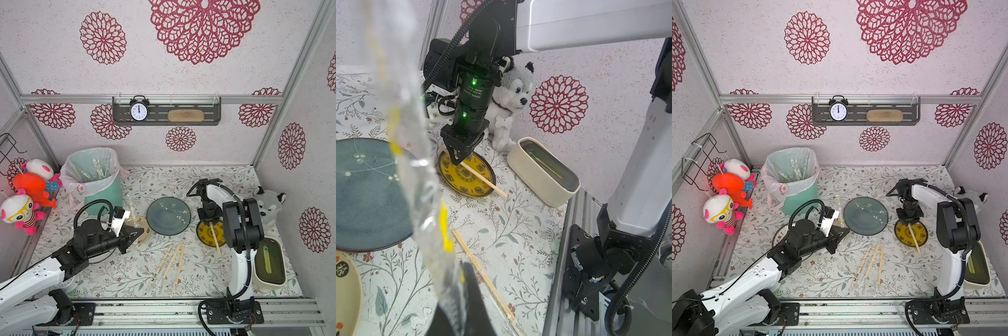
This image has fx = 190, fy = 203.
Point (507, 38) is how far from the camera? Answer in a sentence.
That's 245 mm.

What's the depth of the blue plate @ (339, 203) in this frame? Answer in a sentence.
The depth is 234 mm.

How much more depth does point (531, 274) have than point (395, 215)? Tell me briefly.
Estimated 105 mm.

